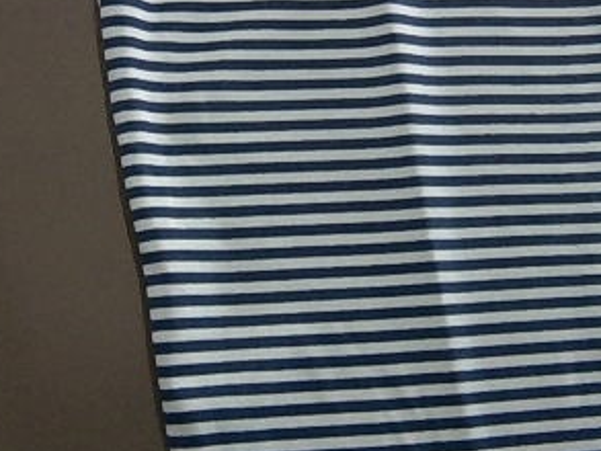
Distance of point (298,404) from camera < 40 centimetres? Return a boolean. true
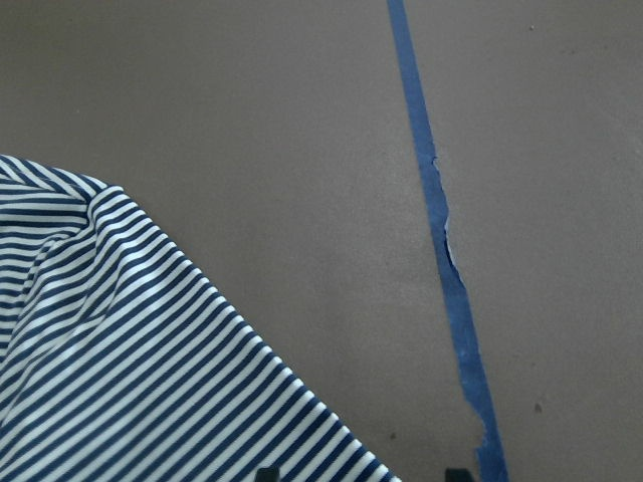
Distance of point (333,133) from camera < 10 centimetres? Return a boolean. false
